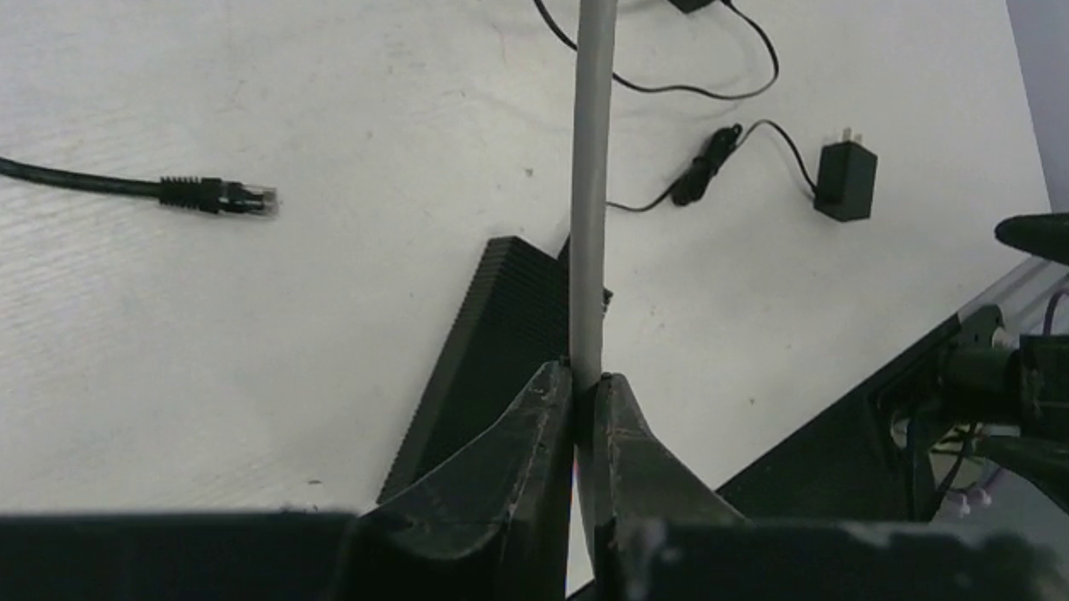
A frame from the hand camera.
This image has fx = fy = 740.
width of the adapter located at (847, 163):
3.9 cm.
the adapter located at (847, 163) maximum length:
5.7 cm.
